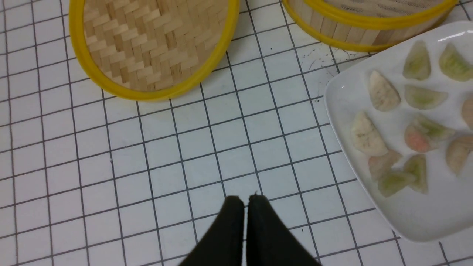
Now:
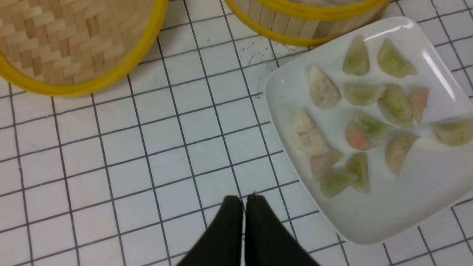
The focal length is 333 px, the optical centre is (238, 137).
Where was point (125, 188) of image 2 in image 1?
[198, 180]
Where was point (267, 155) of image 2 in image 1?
[326, 154]
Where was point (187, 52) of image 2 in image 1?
[252, 60]
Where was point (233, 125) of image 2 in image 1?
[294, 126]
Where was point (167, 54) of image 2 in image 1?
[234, 62]
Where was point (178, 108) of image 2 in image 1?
[243, 110]
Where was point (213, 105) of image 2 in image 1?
[275, 108]
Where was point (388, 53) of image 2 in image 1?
[451, 57]
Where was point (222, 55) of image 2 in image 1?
[284, 62]
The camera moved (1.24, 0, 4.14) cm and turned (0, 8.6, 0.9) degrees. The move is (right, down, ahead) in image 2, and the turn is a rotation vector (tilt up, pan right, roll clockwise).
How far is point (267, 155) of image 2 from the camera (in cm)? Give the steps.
Match in image 1: (326, 154)
Lens distortion: small
Corrected for the turn = (326, 154) rotated by (0, -8.6, -0.9) degrees = (274, 153)
Disparity in x = 274 − 267 = 7 px, too small to triangulate
Depth by eye ≈ 40.7 cm
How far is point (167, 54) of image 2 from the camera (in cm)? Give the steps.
Match in image 1: (234, 62)
Lens distortion: small
Corrected for the turn = (234, 62) rotated by (0, -8.6, -0.9) degrees = (182, 61)
Disparity in x = 182 − 167 = 15 px
Pixels from centre = 182 − 238 = -56 px
Depth = (focal length × move right − pixels from centre × move ahead) / disparity = (333 × 1.24 − (-56) × 4.14) / 15 = (412.92 − (-231.84)) / 15 = 644.76 / 15 = 43.0 cm
